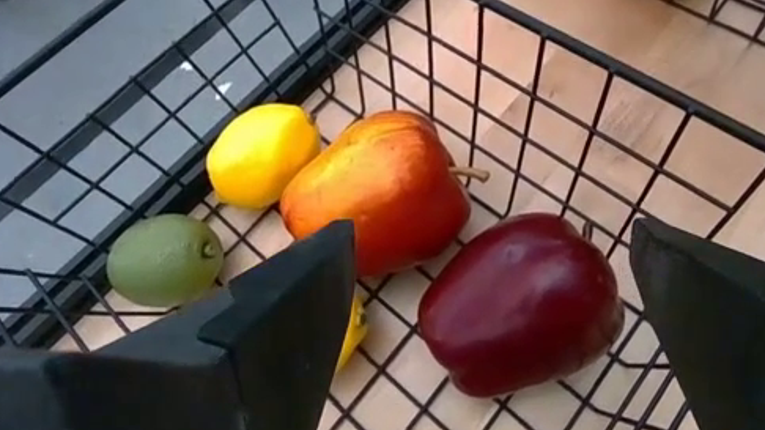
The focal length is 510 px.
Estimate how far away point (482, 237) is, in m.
0.22
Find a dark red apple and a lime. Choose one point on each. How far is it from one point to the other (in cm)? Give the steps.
Dark red apple: at (521, 309), depth: about 19.6 cm
Lime: at (164, 260), depth: about 25.2 cm
Offset in the image plane: about 16.9 cm
Depth offset = 25.2 - 19.6 = 5.6 cm
Total distance = sqrt(offset in the image plane^2 + depth offset^2) = sqrt(16.9^2 + 5.6^2) = 17.8 cm
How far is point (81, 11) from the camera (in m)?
1.74
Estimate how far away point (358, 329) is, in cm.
23.1
